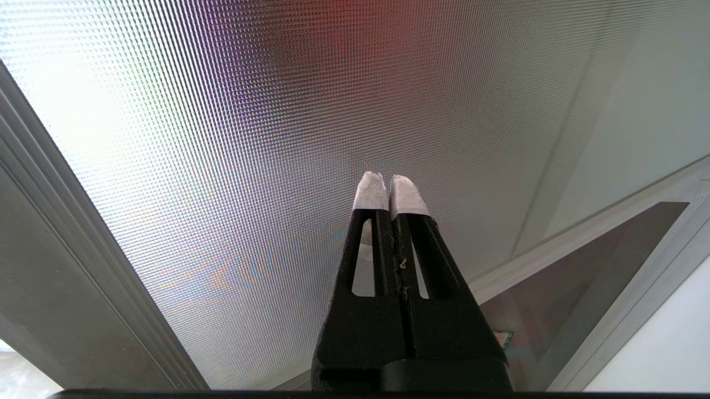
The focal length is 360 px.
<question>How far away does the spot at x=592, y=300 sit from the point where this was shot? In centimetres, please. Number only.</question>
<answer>56.5</answer>
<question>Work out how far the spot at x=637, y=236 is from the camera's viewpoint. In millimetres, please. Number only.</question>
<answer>465</answer>
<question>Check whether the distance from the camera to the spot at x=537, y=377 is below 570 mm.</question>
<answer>no</answer>
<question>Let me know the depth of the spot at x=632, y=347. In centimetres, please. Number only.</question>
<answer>57.3</answer>
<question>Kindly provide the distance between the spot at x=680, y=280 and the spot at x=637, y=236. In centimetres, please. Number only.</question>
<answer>9.5</answer>
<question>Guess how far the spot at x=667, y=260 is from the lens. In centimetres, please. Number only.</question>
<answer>48.1</answer>
